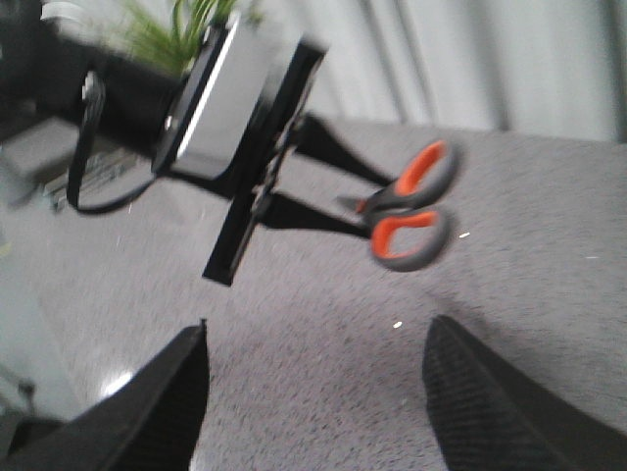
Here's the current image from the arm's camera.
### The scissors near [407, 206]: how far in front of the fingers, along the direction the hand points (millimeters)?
175 mm.

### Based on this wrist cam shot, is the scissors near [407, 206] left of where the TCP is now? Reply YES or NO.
NO.

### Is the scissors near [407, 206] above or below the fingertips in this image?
Above.

